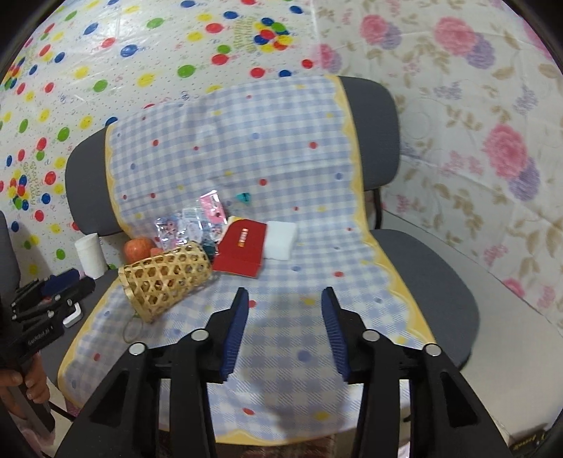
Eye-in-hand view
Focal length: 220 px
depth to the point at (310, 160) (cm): 42
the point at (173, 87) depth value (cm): 45
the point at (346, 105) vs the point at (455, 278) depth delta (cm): 11
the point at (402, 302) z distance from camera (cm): 27
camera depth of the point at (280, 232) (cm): 43
